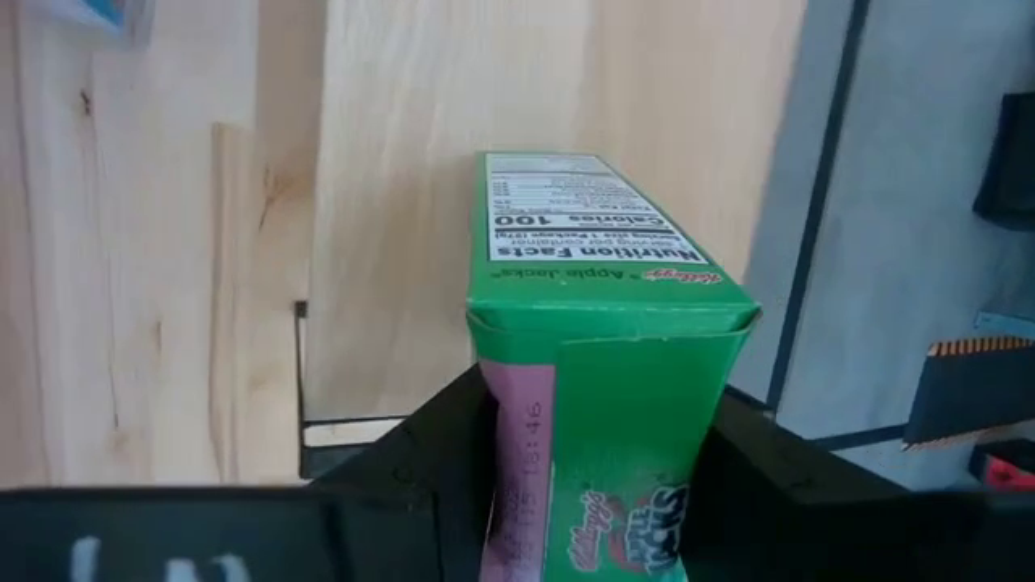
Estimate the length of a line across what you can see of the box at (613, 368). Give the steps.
Real span ≈ 3.3 cm
Edge pixels: (481, 365), (728, 371)
Span in pixels = √((728 - 481)² + (371 - 365)²) = 247 px
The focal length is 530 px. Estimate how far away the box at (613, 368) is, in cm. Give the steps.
Depth = focal length × real span / span in pixels = 530 × 3.3 / 247 = 7.1 cm
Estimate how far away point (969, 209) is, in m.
2.043
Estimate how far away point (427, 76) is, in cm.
17.1
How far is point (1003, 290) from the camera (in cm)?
230.0
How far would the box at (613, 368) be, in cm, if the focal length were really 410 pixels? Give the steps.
Depth = focal length × real span / span in pixels = 410 × 3.3 / 247 = 5.5 cm
